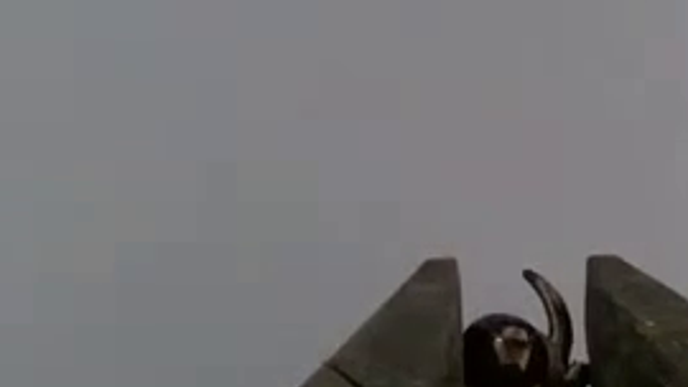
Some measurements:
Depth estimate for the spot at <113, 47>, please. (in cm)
18.0 cm.

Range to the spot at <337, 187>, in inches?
6.9 in.

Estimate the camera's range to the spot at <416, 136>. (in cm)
17.8 cm.

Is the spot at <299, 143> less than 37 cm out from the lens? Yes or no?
Yes.

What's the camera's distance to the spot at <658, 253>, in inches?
6.8 in.

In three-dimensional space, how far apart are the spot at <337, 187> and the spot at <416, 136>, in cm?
2.0 cm.

